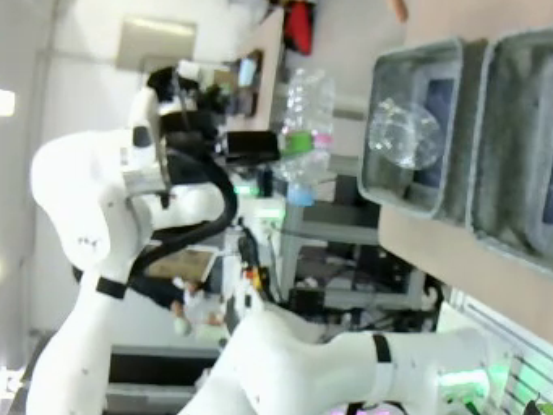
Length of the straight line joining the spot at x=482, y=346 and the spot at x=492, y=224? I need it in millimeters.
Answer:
373
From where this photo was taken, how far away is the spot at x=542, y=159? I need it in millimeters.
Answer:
588
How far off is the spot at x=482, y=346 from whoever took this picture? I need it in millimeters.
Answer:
896
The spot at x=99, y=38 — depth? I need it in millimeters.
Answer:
5756
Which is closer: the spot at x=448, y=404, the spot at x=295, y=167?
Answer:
spot at x=295, y=167
